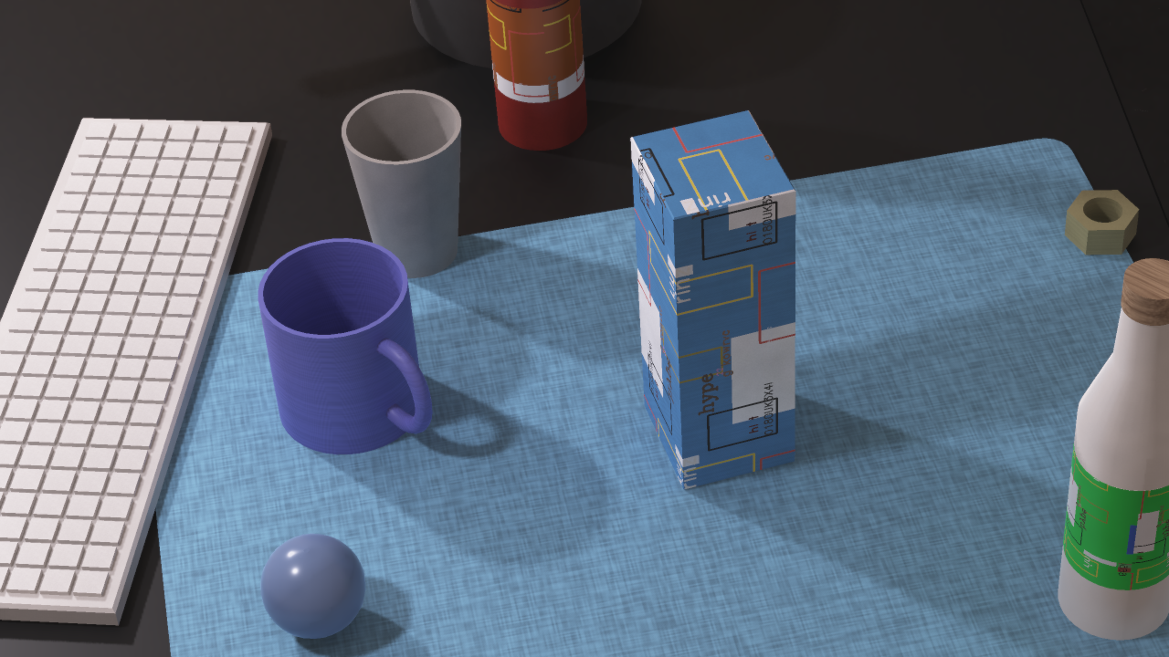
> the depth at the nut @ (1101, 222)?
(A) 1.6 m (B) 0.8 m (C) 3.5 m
A
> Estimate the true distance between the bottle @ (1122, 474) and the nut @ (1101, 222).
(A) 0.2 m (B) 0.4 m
B
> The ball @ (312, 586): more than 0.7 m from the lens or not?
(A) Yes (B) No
A
